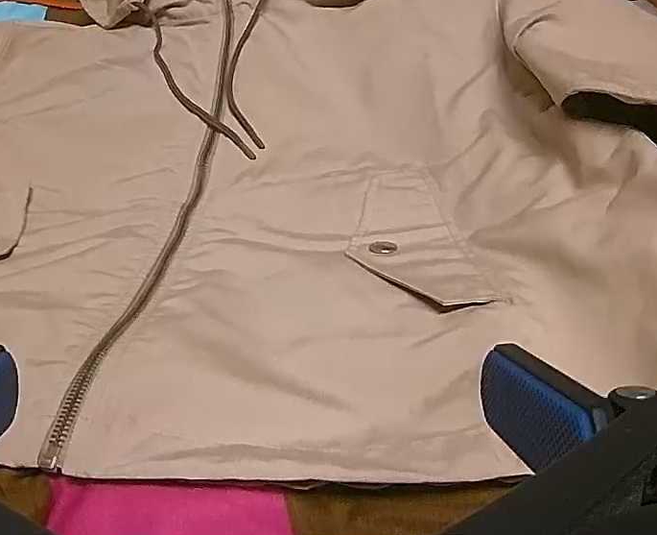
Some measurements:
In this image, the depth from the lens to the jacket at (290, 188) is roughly 46.6 cm.
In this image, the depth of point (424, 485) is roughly 25.4 cm.
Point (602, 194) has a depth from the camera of 35.3 cm.
